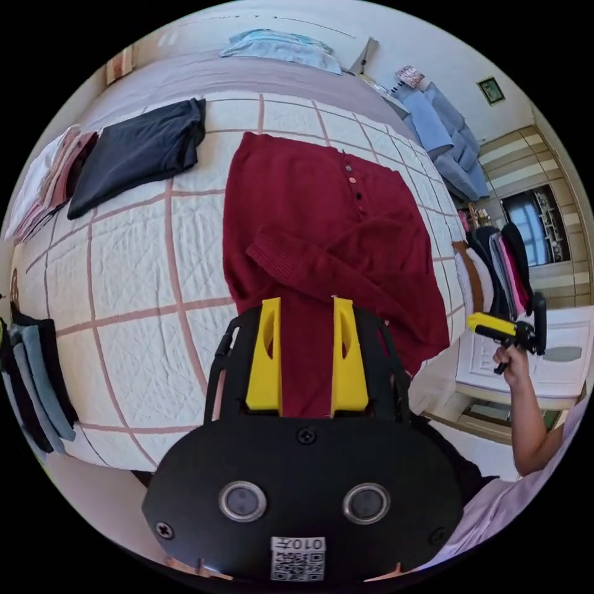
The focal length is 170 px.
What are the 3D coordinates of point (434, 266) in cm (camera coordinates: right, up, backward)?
(39.9, 10.9, -41.4)

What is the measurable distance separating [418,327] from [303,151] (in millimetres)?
440

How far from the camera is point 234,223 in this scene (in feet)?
0.75

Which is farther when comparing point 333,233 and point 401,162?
point 401,162

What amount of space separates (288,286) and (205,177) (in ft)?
0.77

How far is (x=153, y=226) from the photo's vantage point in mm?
190

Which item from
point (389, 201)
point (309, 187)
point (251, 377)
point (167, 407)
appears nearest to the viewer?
point (251, 377)

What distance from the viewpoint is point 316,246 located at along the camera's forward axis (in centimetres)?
24.8

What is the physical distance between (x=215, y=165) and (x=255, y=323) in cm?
30.7

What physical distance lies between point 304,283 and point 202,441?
21.6 cm

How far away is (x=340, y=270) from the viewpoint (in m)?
0.25

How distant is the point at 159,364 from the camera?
18.6 centimetres

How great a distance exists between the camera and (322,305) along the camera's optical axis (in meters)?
0.26

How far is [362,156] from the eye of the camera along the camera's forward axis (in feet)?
1.15

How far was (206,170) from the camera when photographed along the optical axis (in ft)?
0.72

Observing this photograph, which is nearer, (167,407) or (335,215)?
(167,407)

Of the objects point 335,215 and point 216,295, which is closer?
point 216,295

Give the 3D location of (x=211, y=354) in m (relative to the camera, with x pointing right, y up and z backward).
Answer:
(-0.118, -0.069, -0.212)

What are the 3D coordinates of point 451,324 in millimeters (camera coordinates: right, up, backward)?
(509, -71, -444)

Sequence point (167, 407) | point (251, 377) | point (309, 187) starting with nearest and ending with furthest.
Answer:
point (251, 377)
point (167, 407)
point (309, 187)

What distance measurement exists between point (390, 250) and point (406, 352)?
0.21 m

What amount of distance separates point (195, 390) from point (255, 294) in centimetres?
16.2

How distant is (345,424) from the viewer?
49 mm
